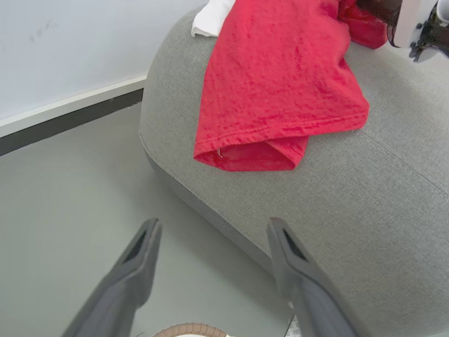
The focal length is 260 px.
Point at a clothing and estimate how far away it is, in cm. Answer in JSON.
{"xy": [277, 91], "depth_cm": 27.8}
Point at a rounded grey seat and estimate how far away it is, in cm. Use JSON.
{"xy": [428, 214], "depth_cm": 26.9}
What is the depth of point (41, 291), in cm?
37.9
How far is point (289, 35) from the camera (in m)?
0.278
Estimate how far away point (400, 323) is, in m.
0.337
